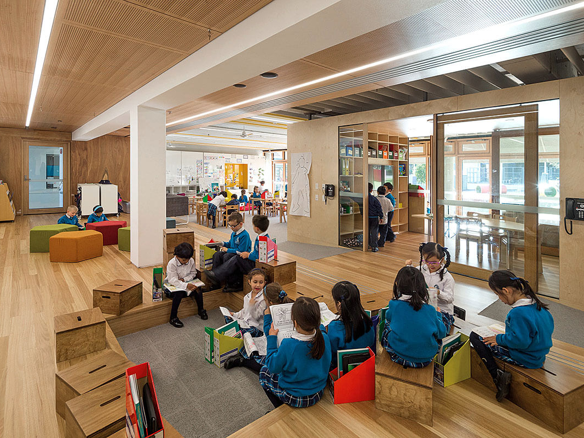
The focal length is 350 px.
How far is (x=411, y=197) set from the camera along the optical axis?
30.7 ft

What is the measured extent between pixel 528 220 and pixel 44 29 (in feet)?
19.4

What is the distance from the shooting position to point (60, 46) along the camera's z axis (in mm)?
3755

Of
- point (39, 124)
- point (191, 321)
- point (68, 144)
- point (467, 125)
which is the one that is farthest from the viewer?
point (68, 144)

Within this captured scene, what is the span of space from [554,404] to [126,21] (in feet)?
14.1

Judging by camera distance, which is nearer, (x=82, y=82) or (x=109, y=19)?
(x=109, y=19)

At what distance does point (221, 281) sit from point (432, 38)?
138 inches

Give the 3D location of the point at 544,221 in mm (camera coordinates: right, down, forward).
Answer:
(3198, 31, 4359)

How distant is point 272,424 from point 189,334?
182cm

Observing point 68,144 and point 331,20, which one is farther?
point 68,144

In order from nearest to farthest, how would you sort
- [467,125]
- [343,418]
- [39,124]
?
[343,418] → [467,125] → [39,124]

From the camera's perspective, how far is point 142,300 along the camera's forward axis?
3.93 metres

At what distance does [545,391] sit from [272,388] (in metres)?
1.67

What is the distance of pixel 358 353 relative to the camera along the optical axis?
7.85ft

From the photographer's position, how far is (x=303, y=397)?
2193 mm

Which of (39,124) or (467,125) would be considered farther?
(39,124)

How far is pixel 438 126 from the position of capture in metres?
5.41

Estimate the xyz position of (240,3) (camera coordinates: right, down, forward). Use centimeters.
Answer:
(-41, -171, 275)

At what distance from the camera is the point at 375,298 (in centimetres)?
355

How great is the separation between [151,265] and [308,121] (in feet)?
14.6

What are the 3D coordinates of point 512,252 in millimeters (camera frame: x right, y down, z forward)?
(3031, 463, 4751)

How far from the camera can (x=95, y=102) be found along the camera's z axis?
6.56 metres

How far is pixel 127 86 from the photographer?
527 centimetres
